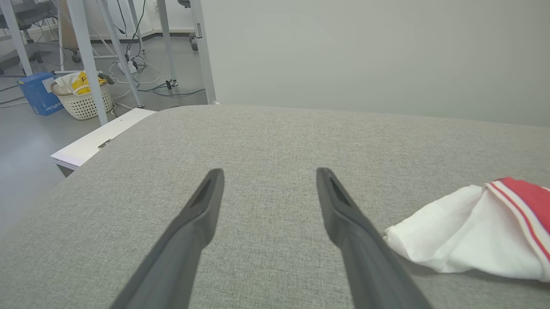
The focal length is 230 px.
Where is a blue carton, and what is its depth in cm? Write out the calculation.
Location: (44, 101)
Endpoints: (34, 74), (48, 114)
Size in the image = sqrt((48 - 34)^2 + (114 - 74)^2) = 42 px
True size: about 21.8 cm
Distance from the camera = focal length * true size / size in the image = 230 * 21.8 / 42 = 119.4 cm
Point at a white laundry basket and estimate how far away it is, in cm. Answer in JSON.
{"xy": [78, 102], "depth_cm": 115.1}
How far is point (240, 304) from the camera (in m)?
0.158
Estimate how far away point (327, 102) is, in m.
0.628
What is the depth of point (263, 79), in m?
0.631
